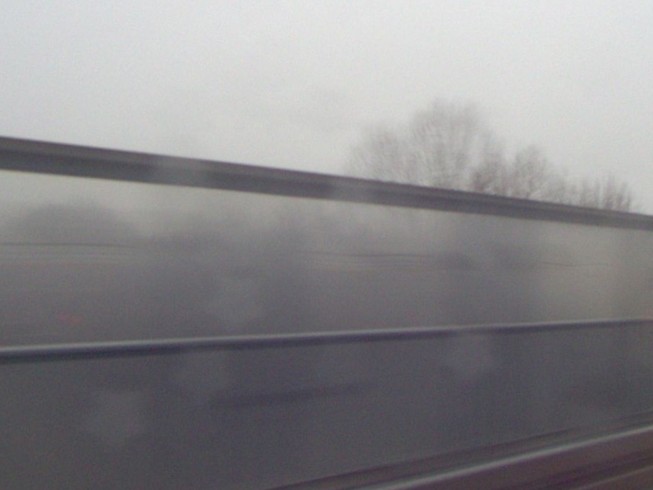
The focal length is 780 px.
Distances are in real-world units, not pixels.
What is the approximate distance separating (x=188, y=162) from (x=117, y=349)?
98cm

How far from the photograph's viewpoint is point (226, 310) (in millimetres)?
3874

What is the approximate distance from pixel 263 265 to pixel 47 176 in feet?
3.77

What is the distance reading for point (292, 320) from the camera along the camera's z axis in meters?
4.13

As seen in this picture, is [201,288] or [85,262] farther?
[201,288]

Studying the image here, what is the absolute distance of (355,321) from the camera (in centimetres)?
434

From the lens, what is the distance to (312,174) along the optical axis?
4280 millimetres

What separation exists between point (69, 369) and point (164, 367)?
49 cm

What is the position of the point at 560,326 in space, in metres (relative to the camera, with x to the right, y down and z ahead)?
(1.65, 0.55, 5.36)

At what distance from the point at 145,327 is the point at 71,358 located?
0.47 meters

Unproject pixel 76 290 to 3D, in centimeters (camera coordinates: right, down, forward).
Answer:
(-108, 19, 345)

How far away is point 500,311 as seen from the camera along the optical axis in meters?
5.08

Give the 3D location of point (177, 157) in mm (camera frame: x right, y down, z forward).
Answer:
(-707, -403, 3801)

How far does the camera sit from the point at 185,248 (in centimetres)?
380

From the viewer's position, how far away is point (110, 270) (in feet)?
11.8

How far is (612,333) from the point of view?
231 inches

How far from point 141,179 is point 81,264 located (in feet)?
1.57

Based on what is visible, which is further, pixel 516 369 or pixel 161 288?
pixel 516 369

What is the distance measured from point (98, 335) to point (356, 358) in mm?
1506

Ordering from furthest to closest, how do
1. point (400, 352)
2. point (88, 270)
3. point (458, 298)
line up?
point (458, 298) → point (400, 352) → point (88, 270)

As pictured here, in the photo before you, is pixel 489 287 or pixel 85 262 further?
pixel 489 287

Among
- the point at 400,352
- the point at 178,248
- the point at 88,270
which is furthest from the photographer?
the point at 400,352

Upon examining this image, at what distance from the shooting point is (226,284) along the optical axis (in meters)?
3.87
